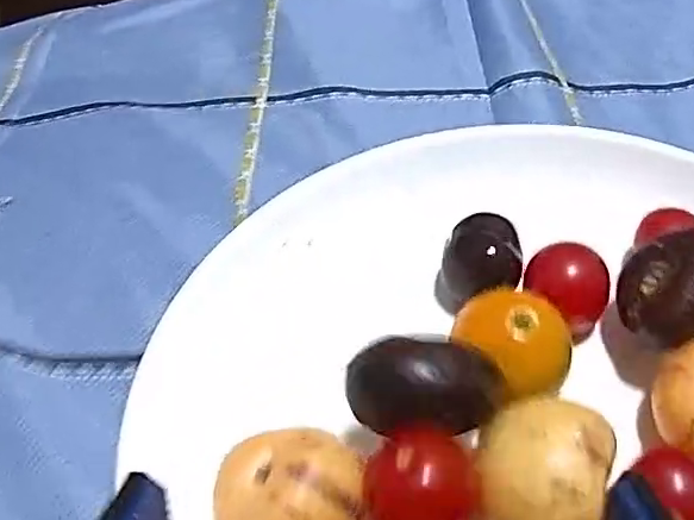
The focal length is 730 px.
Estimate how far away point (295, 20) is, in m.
0.40
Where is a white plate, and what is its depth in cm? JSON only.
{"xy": [275, 277], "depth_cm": 24.2}
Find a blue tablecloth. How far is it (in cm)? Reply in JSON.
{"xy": [37, 158], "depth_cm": 33.2}
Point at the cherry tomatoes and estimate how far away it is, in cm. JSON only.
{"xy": [569, 281], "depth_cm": 22.5}
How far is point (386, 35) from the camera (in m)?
0.39
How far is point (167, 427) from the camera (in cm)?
19.6
